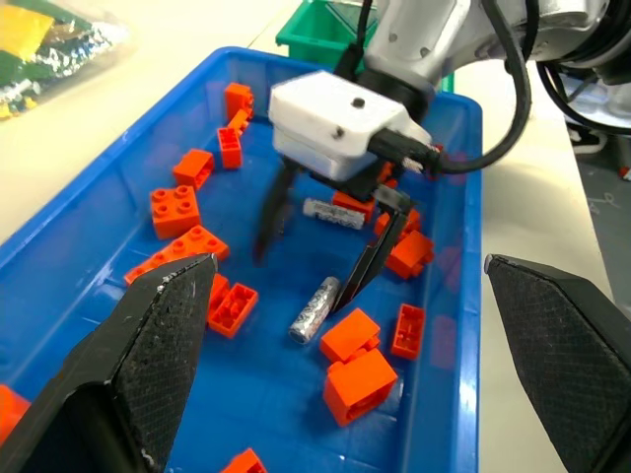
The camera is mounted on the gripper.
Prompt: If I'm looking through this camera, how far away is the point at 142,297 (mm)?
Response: around 71 mm

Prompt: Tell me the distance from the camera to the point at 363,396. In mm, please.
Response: around 183 mm

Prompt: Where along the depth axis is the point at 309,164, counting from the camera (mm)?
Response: around 181 mm

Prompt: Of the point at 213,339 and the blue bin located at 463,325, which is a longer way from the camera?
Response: the point at 213,339

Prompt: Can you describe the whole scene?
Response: A blue plastic bin on a pale table holds scattered orange-red toy bricks and silvery cylinders that look like batteries. Another robot arm with a white and black gripper reaches into the bin, while dark gripper fingers frame the bottom corners of the view. A green container and a clear plastic bag with colourful contents sit in the background.

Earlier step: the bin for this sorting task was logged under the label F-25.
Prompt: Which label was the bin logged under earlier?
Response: F-25

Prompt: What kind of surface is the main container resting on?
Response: It is resting on a pale cream-coloured tabletop.

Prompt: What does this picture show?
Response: A robot gripper reaches into a blue bin holding orange-red toy bricks and a couple of silvery cylinders.

